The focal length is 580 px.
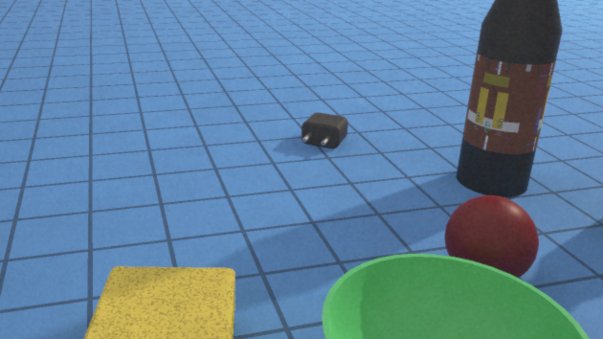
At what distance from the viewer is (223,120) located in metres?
0.641

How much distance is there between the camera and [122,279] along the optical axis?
1.033 feet

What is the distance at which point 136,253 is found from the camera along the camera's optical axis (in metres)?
0.401

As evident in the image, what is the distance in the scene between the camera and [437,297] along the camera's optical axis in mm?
337

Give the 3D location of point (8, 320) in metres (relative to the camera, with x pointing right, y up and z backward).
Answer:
(-0.171, -0.088, -0.333)

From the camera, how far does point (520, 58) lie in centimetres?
45.6

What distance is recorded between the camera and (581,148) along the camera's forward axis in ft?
2.009

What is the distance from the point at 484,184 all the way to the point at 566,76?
44.6 cm

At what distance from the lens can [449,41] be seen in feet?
3.402

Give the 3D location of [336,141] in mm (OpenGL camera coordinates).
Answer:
(34, 28, -575)

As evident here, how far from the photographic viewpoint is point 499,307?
326mm

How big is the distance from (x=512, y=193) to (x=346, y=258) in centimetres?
17.9

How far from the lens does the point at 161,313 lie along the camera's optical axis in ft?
0.957

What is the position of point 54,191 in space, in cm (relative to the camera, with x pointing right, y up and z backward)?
(-20.6, -1.8, -47.5)
